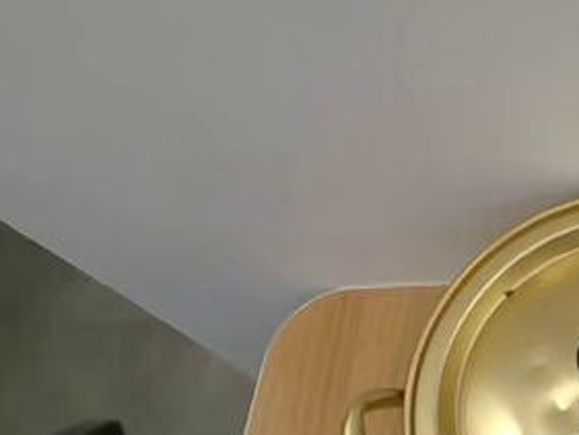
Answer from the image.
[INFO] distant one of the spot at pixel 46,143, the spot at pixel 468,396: the spot at pixel 46,143
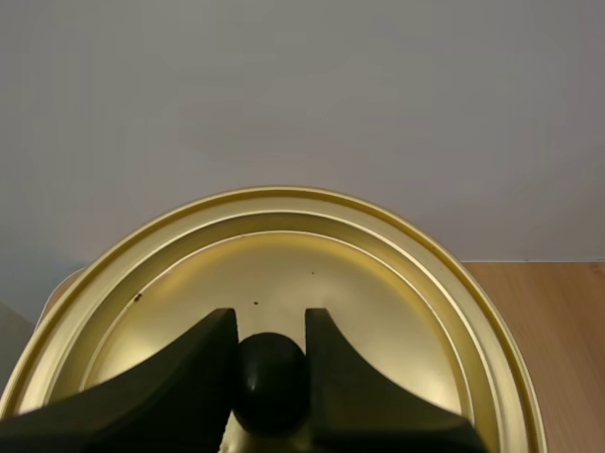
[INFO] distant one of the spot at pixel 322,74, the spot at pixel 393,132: the spot at pixel 393,132
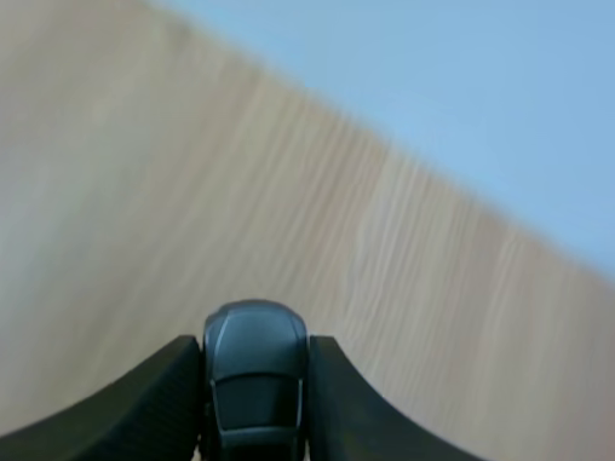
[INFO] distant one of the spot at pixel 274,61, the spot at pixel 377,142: the spot at pixel 377,142
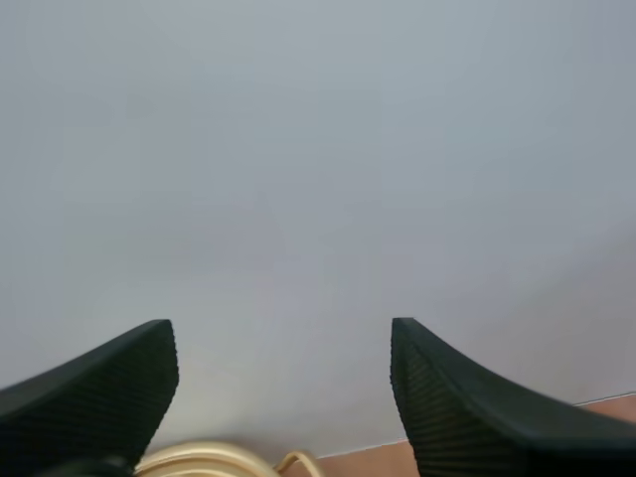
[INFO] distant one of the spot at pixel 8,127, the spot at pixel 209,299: the spot at pixel 209,299
